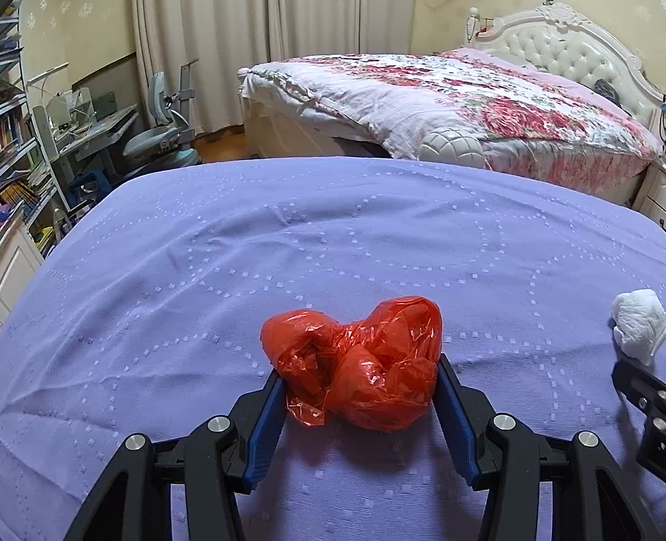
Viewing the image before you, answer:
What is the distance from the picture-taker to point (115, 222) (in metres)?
0.264

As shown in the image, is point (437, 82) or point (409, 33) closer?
point (437, 82)

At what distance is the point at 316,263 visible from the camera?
0.622 ft

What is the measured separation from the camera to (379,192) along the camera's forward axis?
0.801 ft

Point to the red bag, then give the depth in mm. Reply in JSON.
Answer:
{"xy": [357, 363], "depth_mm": 92}

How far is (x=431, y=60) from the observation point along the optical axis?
1425 millimetres

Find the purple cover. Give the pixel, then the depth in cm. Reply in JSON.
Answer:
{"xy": [209, 255], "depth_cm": 20.1}

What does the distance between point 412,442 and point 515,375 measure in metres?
0.063

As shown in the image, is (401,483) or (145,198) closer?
(401,483)

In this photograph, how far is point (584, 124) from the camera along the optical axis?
1.879 ft

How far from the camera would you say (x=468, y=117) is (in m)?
0.416

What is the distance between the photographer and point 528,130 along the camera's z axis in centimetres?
45.8

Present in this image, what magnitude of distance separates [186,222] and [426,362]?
0.736 feet

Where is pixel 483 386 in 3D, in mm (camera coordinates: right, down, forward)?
(70, 54, 121)

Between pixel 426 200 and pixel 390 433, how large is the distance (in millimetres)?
184

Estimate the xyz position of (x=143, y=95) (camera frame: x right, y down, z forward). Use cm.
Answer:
(-154.9, -141.4, 175.8)

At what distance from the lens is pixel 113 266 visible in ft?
0.680

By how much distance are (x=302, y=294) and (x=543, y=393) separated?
142mm
